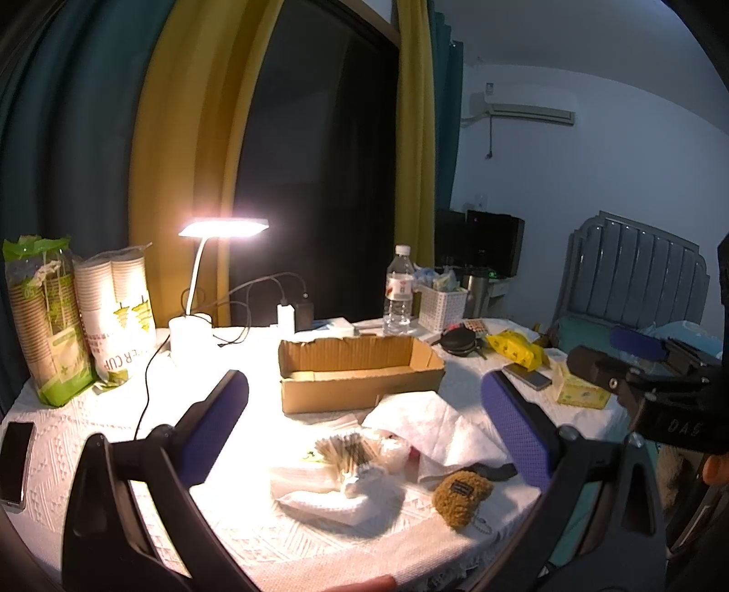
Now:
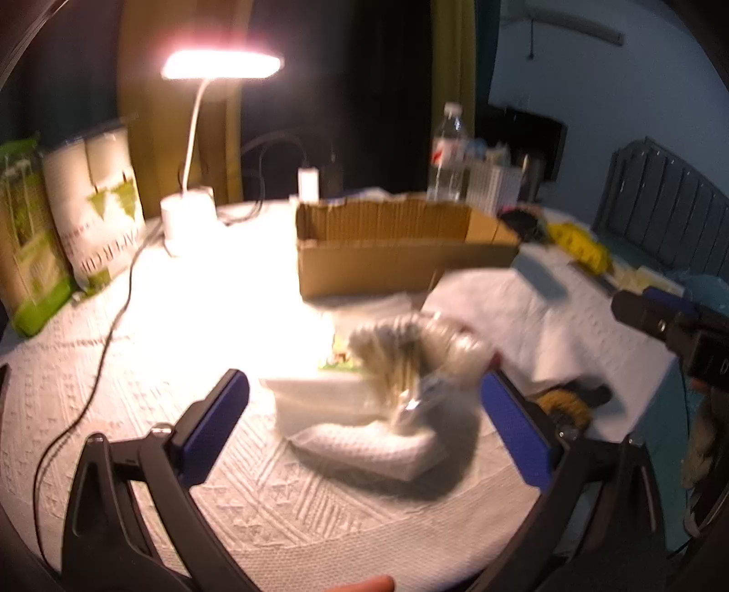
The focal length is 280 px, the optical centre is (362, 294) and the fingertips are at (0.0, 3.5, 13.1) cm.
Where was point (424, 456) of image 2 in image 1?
[362, 510]
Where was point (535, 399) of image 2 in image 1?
[444, 478]
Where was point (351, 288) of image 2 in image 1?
[317, 407]
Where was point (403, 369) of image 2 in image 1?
[348, 460]
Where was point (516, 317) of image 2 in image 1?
[433, 424]
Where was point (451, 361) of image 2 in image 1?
[381, 455]
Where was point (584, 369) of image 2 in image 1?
[486, 455]
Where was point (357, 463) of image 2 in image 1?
[320, 513]
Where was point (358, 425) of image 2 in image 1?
[321, 493]
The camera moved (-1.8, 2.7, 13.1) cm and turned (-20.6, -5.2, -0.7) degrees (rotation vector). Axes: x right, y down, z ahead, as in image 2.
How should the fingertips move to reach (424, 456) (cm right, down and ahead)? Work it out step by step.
In image 1: (362, 510)
Lens distortion: too large to triangulate
Depth by eye ≈ 14.7 cm
Right of the camera ≈ 3.8 cm
Down from the camera ≈ 9.9 cm
From the fingertips = (right, down, depth) - fingertips = (3.8, 9.9, 14.7) - (0.0, 3.5, 13.1) = (3.8, 6.4, 1.6) cm
Between the fingers? no
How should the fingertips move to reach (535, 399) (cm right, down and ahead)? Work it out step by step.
In image 1: (444, 478)
Lens distortion: too large to triangulate
Depth by eye ≈ 19.0 cm
Right of the camera ≈ 14.5 cm
Down from the camera ≈ 8.9 cm
From the fingertips = (right, down, depth) - fingertips = (14.5, 8.9, 19.0) - (0.0, 3.5, 13.1) = (14.5, 5.4, 5.9) cm
Between the fingers? no
